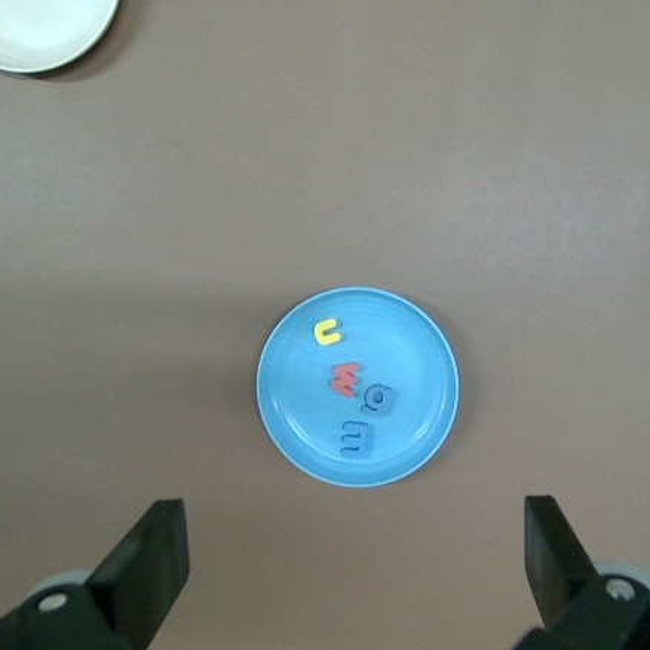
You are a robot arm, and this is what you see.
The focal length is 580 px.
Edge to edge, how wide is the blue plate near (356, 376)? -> Approximately 0.196 m.
